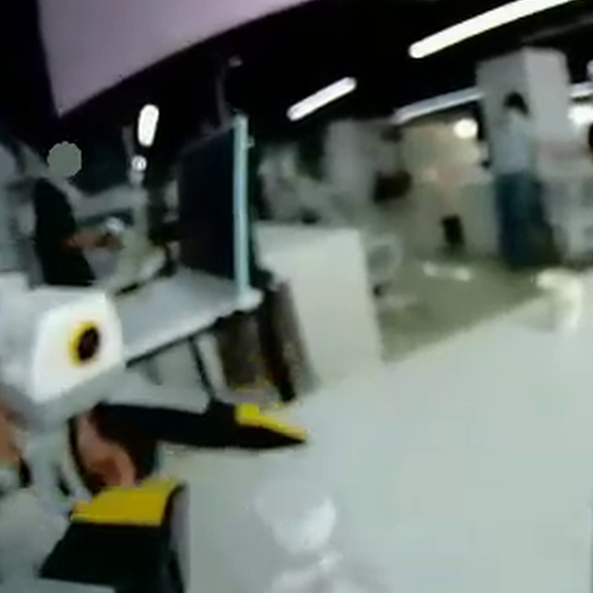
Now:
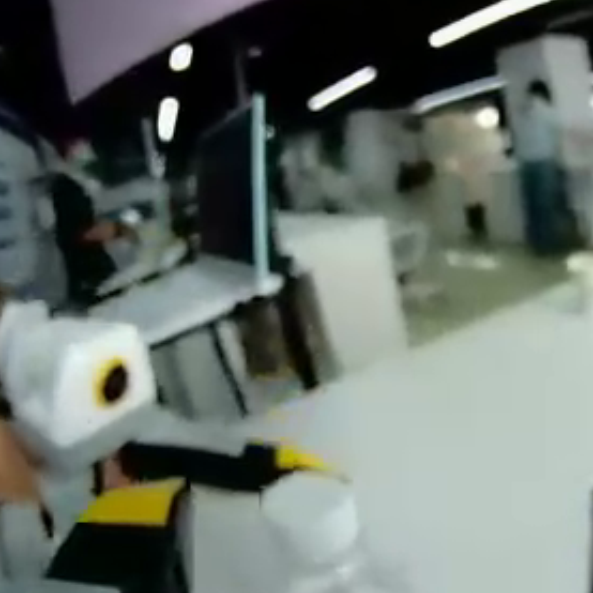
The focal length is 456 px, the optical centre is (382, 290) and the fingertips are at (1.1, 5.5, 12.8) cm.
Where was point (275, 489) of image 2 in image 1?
[261, 488]
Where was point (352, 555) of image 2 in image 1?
[333, 549]
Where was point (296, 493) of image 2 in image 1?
[281, 492]
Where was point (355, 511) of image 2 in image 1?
[336, 510]
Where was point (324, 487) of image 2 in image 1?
[306, 487]
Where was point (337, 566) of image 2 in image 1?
[319, 558]
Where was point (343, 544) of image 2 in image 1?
[325, 537]
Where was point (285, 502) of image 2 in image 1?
[271, 499]
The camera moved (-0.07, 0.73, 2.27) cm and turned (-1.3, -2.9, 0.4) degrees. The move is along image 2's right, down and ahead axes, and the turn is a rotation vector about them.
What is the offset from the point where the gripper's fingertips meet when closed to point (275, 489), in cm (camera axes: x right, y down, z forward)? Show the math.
Match in image 1: (261, 488)
Lens distortion: too large to triangulate
Depth by eye ≈ 14.4 cm
Right of the camera ≈ -3.7 cm
Down from the camera ≈ 6.9 cm
Offset = (right, down, depth) - fingertips = (-3.7, 6.9, 14.4) - (1.1, 5.5, 12.8) = (-4.8, 1.4, 1.6) cm
Between the fingers? no
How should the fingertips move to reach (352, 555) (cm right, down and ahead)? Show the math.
Match in image 1: (333, 549)
Lens distortion: too large to triangulate
Depth by eye ≈ 13.9 cm
Right of the camera ≈ -1.1 cm
Down from the camera ≈ 9.2 cm
Offset = (right, down, depth) - fingertips = (-1.1, 9.2, 13.9) - (1.1, 5.5, 12.8) = (-2.2, 3.7, 1.1) cm
Between the fingers? no
